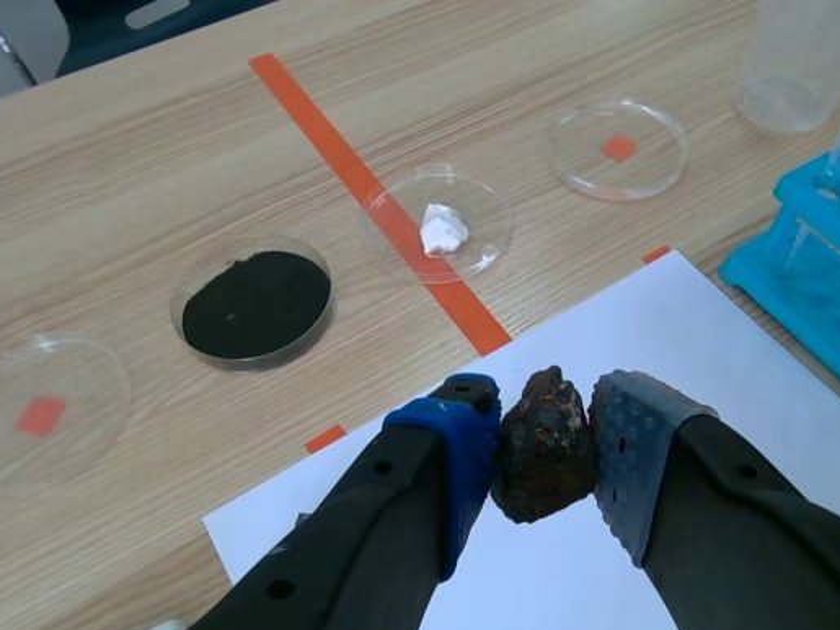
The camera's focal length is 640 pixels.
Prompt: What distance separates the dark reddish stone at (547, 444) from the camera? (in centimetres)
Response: Its depth is about 13.2 cm.

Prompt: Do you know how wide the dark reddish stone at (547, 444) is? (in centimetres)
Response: Just about 2.0 cm.

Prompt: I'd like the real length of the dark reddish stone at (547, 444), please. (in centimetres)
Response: Around 3.2 cm, longest side.

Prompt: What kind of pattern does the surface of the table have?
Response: Light wood grain

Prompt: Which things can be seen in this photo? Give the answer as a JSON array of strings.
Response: ["gripper", "dark rough lump", "white paper", "clear round dishes", "black powder", "white lump", "orange tape", "blue rack", "clear plastic container", "wooden table"]

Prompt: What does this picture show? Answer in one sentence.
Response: A gripper holds a dark, rough lump above a white sheet of paper on a wooden table, with clear round dishes, a blue rack and strips of orange tape around it.

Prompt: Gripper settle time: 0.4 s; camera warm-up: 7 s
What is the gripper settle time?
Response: 0.4 s

